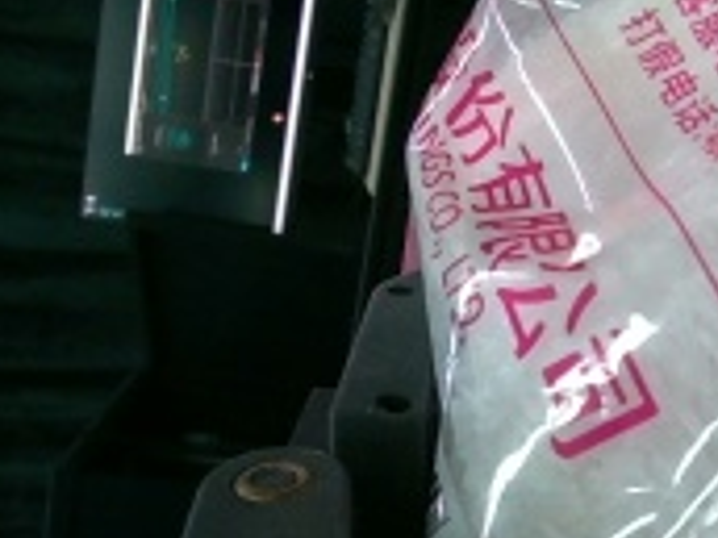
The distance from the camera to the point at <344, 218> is 1.72 m.
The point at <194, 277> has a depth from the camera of 1.82 m.
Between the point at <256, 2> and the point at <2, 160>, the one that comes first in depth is the point at <256, 2>.
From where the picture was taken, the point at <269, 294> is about 1.81 m away.
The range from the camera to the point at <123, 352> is 2.13 m.
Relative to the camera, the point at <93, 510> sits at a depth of 1.50 m.
